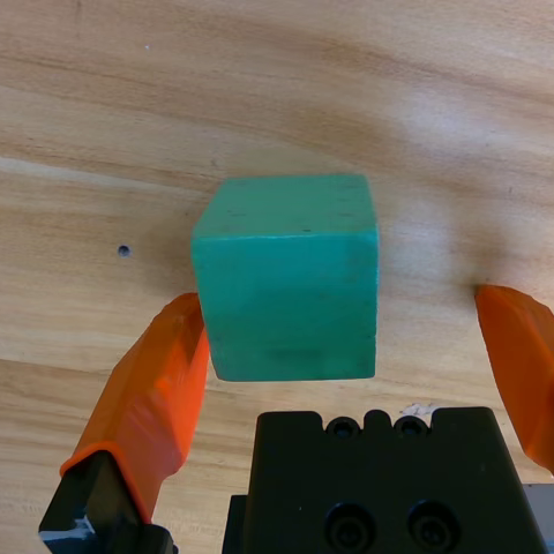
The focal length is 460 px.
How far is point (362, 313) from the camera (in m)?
0.103
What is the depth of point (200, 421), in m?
0.181
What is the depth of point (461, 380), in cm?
16.7
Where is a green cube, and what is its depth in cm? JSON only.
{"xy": [287, 276], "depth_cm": 9.9}
